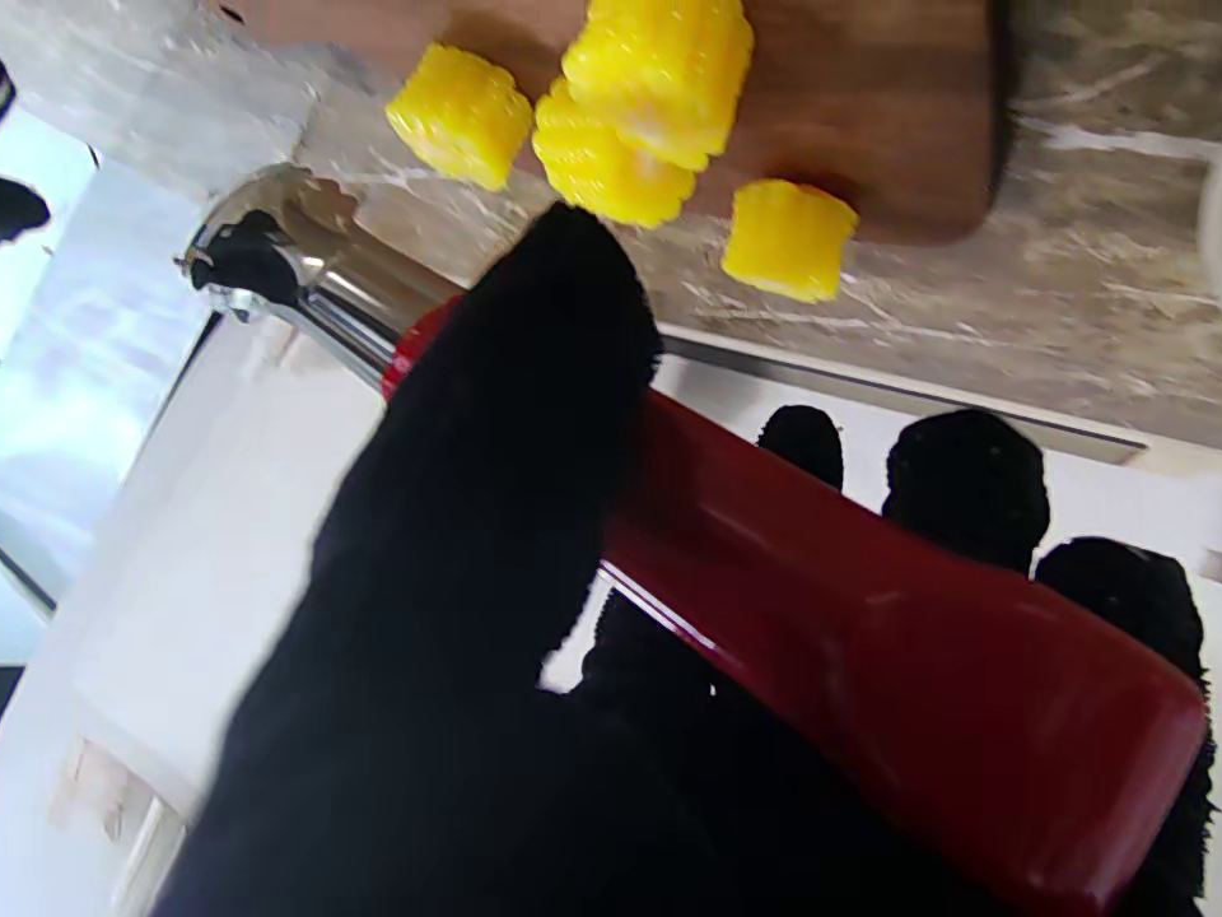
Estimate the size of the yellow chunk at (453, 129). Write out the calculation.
Real span ~ 4.6 cm
Edges: (434, 169), (487, 62)
Span in pixels = sqrt((487 - 434)**2 + (169 - 62)**2) = 119 px
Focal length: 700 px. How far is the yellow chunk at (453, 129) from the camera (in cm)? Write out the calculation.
Distance from the camera = focal length * real span / span in pixels = 700 * 4.6 / 119 = 27.1 cm
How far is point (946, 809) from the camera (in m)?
0.079
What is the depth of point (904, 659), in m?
0.084
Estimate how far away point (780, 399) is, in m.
0.598
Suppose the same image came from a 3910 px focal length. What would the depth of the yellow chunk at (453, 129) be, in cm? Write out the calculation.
Distance from the camera = focal length * real span / span in pixels = 3910 * 4.6 / 119 = 151.1 cm
